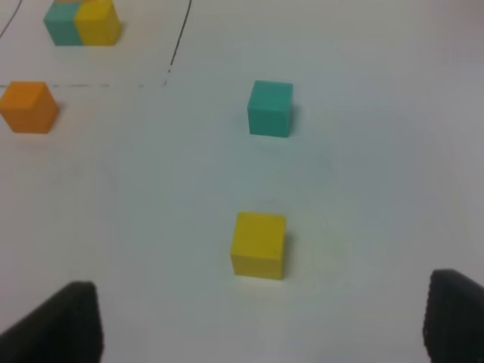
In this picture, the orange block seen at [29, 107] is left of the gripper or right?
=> left
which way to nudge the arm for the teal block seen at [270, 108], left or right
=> right
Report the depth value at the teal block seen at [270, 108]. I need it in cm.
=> ~40.6 centimetres
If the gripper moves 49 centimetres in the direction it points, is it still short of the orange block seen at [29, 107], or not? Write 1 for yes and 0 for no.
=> 0
